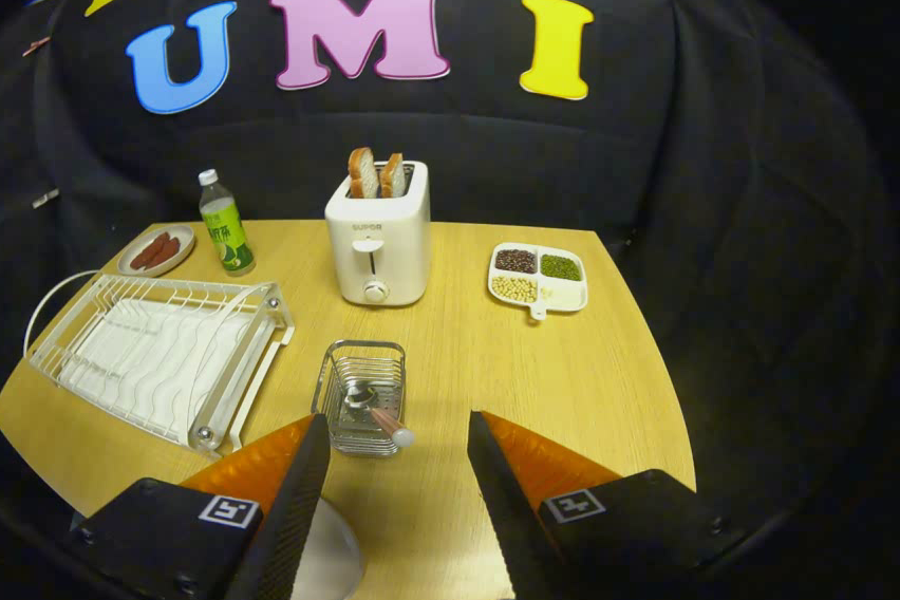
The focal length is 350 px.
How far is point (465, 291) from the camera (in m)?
0.48
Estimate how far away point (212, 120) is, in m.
0.61
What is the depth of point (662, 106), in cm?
52.7
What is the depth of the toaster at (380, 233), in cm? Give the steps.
Physical span ≈ 12.0 cm
Opposite edges: (329, 236), (429, 232)
Span in pixels = √((429 - 329)² + (236 - 232)²) = 100 px
Distance = focal length × physical span / span in pixels = 350 × 12.0 / 100 = 42.0 cm
